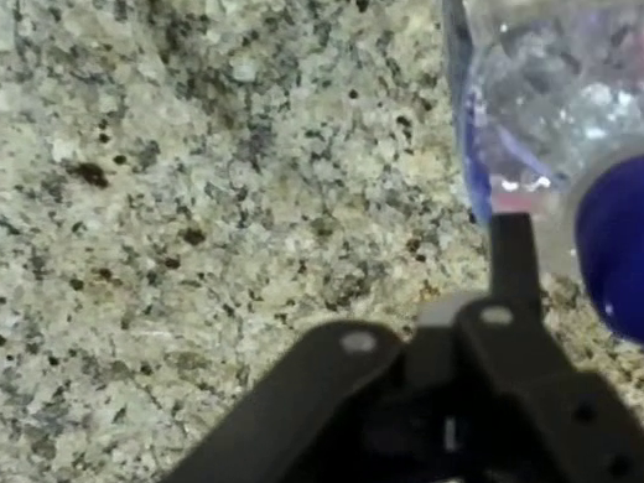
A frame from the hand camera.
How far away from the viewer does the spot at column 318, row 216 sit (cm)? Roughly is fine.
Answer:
35 centimetres
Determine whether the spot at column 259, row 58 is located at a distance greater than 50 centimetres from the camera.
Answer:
Nope
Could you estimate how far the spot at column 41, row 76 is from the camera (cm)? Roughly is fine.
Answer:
33 centimetres
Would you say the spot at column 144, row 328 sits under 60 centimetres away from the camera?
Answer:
Yep
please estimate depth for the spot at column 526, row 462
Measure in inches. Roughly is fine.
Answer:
4 inches
